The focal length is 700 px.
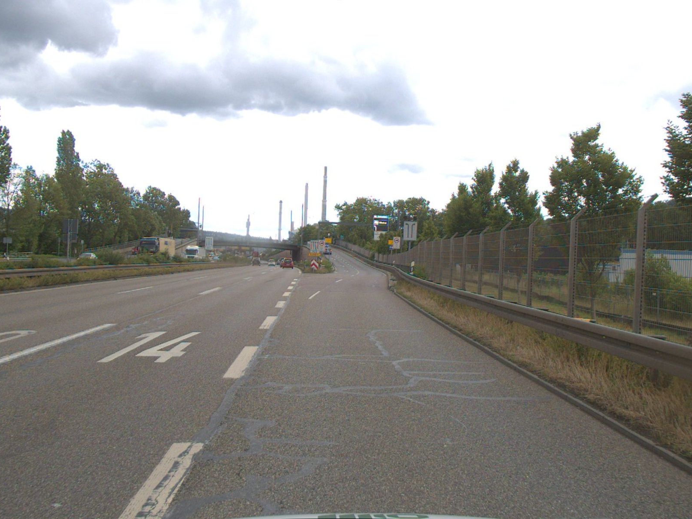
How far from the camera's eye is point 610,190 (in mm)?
16971

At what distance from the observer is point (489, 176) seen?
3467 cm

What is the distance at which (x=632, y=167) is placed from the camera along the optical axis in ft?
55.9

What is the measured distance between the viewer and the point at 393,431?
19.7ft

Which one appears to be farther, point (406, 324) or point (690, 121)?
point (406, 324)

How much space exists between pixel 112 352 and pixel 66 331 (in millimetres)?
3499

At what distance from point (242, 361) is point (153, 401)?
279 centimetres

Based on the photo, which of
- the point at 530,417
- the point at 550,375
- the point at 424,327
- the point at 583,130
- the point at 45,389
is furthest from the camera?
the point at 583,130

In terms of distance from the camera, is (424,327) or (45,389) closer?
(45,389)

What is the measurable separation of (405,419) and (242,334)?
7.22 metres

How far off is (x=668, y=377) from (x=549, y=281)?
5862 mm

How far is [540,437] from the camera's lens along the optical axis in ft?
19.6

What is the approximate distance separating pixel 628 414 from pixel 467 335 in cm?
682

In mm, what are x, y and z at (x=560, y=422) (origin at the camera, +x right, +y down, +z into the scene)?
(1984, 1433, 6489)

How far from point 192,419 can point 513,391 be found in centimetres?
374

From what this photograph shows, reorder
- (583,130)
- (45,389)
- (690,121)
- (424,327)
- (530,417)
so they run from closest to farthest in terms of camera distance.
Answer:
(530,417)
(45,389)
(690,121)
(424,327)
(583,130)

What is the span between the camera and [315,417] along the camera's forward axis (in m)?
6.57

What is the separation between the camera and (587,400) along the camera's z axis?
7.26m

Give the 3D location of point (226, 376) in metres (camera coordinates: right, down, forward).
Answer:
(-1.45, 1.36, 8.50)

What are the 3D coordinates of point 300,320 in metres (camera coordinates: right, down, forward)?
(-1.07, 1.37, 16.47)

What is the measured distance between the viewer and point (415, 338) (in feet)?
42.6

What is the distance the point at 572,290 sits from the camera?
11961 millimetres
